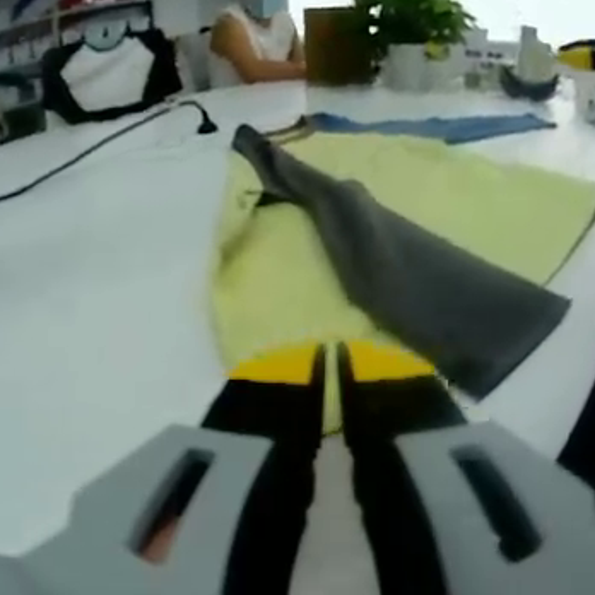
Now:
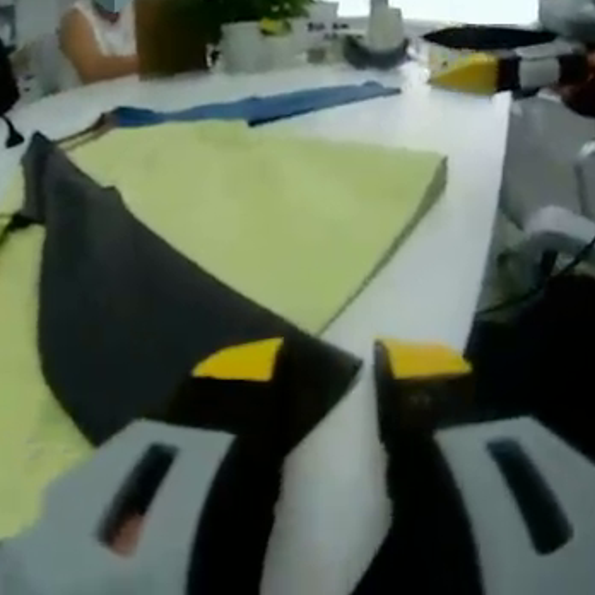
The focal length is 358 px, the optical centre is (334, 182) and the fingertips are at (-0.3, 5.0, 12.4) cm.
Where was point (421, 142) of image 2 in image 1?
[584, 173]
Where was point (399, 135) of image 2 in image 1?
[563, 165]
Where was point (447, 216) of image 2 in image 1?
out of view
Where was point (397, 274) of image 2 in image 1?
[572, 275]
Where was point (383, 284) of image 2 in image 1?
[562, 283]
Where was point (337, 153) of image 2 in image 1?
[526, 174]
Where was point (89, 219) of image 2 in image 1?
[349, 204]
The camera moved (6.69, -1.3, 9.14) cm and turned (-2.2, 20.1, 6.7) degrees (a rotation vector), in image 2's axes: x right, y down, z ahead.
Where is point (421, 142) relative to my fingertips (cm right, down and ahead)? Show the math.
Same point in image 1: (584, 173)
Lens distortion: too large to triangulate
Depth by eye ≈ 34.2 cm
Right of the camera ≈ 8.5 cm
Down from the camera ≈ -3.9 cm
From the fingertips = (right, down, depth) − fingertips = (8.5, -3.9, 34.2) − (-0.3, 5.0, 12.4) = (8.8, -8.9, 21.8) cm
Would the fingertips close on that exact spot? no
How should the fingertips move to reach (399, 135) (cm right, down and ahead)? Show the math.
Same point in image 1: (563, 165)
Lens distortion: too large to triangulate
Depth by eye ≈ 36.4 cm
Right of the camera ≈ 6.7 cm
Down from the camera ≈ -4.9 cm
From the fingertips = (right, down, depth) − fingertips = (6.7, -4.9, 36.4) − (-0.3, 5.0, 12.4) = (7.0, -9.9, 24.0) cm
Would the fingertips close on that exact spot? no
